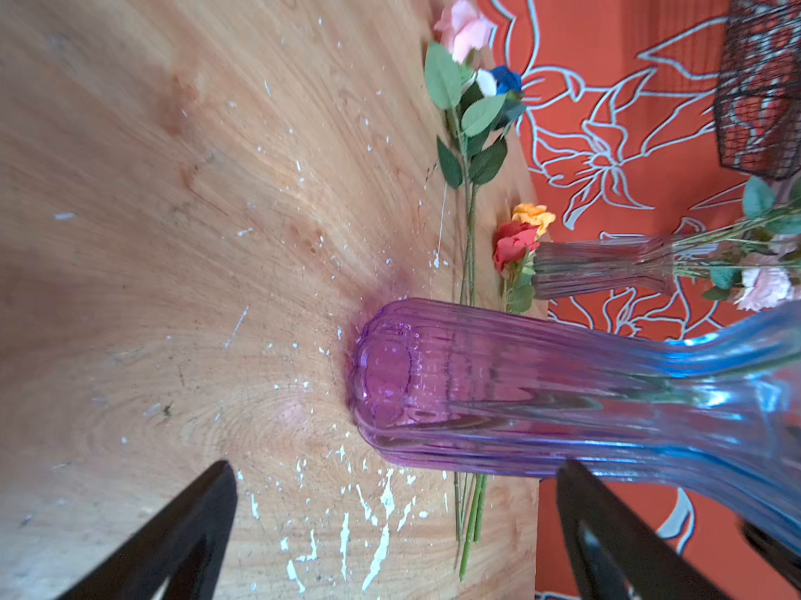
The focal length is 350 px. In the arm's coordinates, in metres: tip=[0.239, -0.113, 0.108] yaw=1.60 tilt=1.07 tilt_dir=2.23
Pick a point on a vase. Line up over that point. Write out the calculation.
Vase: pixel (534, 389)
Where the gripper would land: (390, 480)
Error right in the image: about 0.108 m
Error up in the image: about 0.004 m
Image right, in the arm's axes = (cos(yaw), sin(yaw)) = (cos(1.60), sin(1.60)) = (-0.029, 1.000)
Image up, in the arm's axes = (-sin(yaw), cos(yaw)) = (-1.000, -0.029)
Move = error right * image right + error up * image up = 0.108 * (-0.029, 1.000) + 0.004 * (-1.000, -0.029) = (-0.007, 0.108) m
Target = tip + move = (0.239, -0.113) + (-0.007, 0.108) = (0.232, -0.005) m
Distance to move = sqrt((-0.007)^2 + 0.108^2) = 0.108 m
Lined up to begin with (within 0.02 m)? 0.108 >= 0.02, so no
